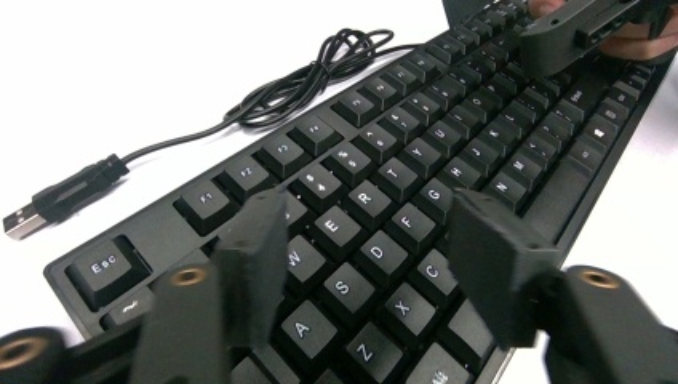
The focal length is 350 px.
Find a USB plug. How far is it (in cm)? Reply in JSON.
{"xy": [69, 196], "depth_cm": 13.5}
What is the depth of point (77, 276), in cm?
10.7
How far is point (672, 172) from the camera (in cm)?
19.9
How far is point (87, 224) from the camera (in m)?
0.137
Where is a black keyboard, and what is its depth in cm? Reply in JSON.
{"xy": [445, 124], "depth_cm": 17.0}
